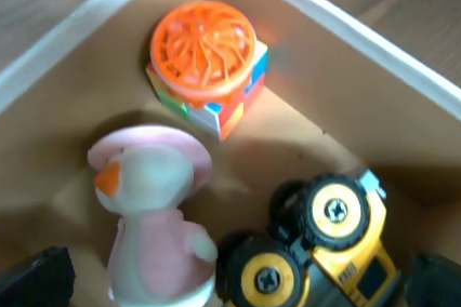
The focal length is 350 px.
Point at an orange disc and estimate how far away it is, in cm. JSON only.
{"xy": [202, 43], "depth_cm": 16.2}
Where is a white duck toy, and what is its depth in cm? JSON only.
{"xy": [149, 158], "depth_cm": 17.3}
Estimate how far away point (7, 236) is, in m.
0.197
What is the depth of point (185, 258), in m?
0.152
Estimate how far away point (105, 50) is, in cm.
16.4
